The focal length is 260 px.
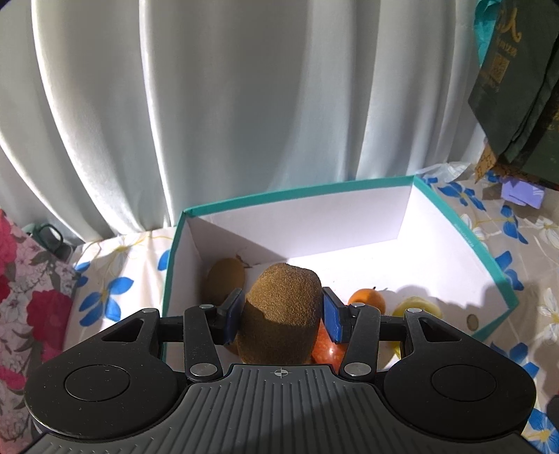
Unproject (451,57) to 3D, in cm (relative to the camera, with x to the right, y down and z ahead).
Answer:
(30.9, -31.1, 31.3)

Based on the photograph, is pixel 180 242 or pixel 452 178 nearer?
pixel 180 242

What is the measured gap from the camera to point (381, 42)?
30.3 cm

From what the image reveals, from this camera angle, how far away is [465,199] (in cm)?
41.6

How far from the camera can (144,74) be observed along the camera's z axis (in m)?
0.244

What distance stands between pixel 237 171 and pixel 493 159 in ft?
1.353

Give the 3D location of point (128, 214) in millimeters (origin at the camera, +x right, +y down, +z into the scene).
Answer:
(-248, -26, 380)

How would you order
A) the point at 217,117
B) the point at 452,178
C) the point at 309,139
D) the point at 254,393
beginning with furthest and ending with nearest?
the point at 452,178 → the point at 309,139 → the point at 217,117 → the point at 254,393

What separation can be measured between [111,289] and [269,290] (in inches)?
12.70

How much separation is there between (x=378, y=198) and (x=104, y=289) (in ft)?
1.347

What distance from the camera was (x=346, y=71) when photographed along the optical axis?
12.95 inches

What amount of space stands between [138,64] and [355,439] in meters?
0.382

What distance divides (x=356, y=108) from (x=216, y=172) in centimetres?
25.0

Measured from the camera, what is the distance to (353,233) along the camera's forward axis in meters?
0.336

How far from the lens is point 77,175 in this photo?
1.073 feet

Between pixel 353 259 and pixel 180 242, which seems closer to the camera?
pixel 180 242

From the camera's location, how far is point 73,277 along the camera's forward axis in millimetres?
321

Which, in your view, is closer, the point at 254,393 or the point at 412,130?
the point at 254,393

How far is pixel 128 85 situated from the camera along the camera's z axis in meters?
0.260

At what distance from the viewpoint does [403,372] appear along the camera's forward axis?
56mm

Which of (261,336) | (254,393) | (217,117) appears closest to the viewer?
(254,393)

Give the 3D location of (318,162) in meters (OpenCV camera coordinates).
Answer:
(0.067, -0.117, 0.439)

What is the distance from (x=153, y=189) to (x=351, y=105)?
13.32 inches
